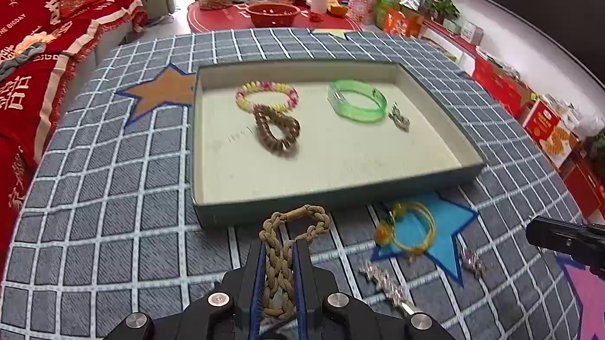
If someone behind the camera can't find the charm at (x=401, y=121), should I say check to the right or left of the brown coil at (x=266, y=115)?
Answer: Right.
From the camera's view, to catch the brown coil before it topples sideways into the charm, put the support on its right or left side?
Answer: Right.
